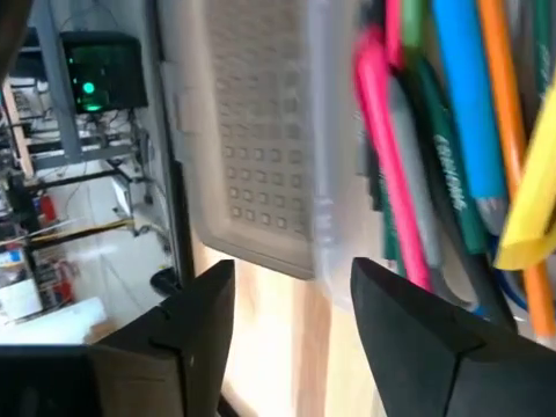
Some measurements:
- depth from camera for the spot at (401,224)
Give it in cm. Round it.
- It's about 18 centimetres away.
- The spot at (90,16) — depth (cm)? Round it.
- The camera is 255 centimetres from the spot at (90,16).
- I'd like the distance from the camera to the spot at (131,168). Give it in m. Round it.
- The spot at (131,168) sits about 3.08 metres away.
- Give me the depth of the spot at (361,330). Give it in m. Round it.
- Looks like 0.10 metres.
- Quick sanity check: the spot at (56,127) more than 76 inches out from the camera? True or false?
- True
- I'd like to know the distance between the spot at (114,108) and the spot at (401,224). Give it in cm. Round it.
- approx 266 centimetres
